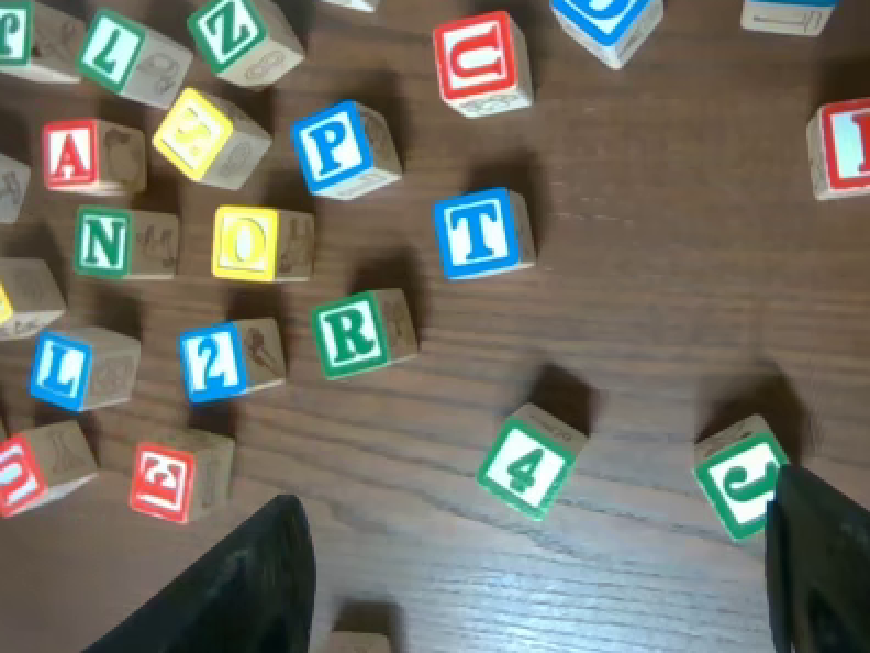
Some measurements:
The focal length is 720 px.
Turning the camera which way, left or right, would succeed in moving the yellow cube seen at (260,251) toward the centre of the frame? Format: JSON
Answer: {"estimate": "left"}
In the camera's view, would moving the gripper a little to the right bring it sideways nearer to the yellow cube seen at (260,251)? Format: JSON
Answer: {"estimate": "no"}
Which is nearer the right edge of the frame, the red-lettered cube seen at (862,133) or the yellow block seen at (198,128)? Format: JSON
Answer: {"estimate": "the red-lettered cube"}
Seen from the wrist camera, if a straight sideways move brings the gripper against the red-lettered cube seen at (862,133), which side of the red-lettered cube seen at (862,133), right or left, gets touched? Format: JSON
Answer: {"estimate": "left"}
